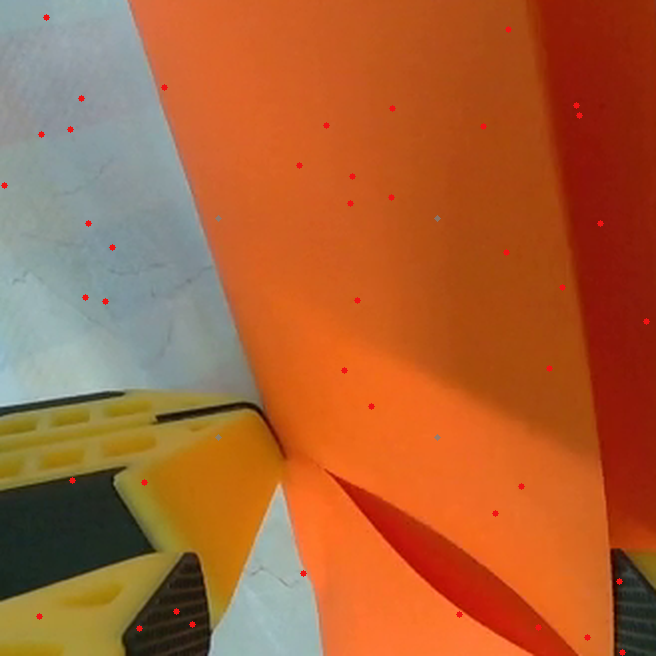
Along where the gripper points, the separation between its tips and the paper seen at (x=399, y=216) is thirty-six millimetres.
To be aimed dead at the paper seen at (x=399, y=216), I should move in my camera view up.
